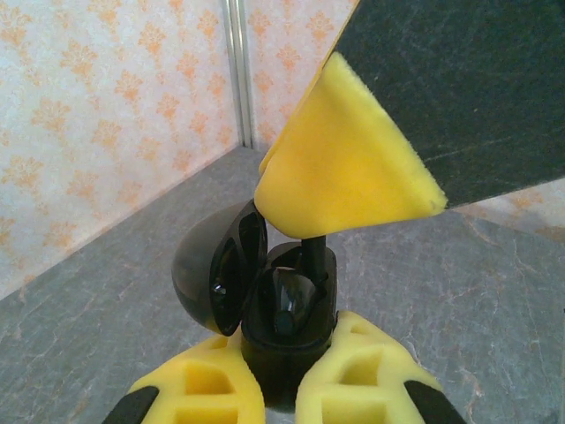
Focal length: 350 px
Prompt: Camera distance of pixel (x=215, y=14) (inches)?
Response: 28.3

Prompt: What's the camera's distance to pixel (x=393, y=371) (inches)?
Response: 2.5

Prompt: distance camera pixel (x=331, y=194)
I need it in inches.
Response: 2.8

